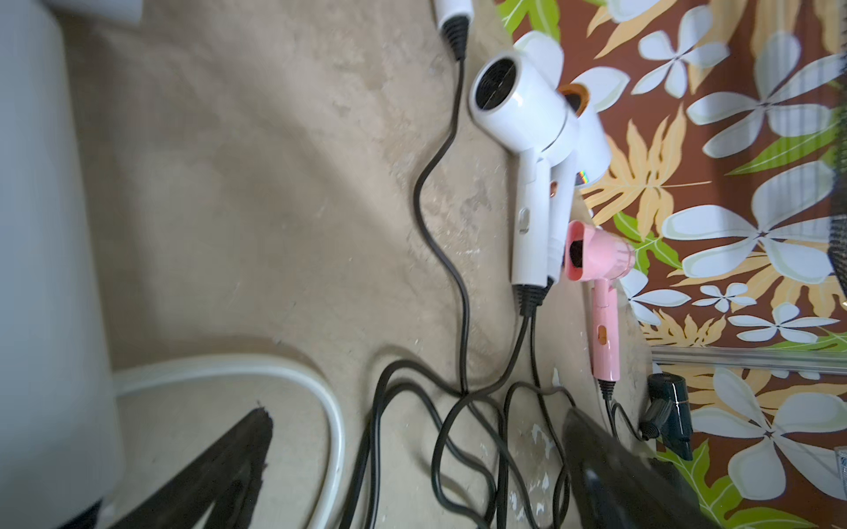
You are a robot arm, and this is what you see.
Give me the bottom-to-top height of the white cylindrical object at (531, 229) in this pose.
39mm
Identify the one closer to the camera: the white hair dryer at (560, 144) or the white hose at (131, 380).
the white hose
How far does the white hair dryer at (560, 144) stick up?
68mm
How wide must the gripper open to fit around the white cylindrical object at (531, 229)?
31mm
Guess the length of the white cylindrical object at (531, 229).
129mm
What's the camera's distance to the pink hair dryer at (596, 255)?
366mm
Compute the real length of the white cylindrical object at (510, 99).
96mm
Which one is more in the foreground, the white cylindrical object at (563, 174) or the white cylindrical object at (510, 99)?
the white cylindrical object at (510, 99)
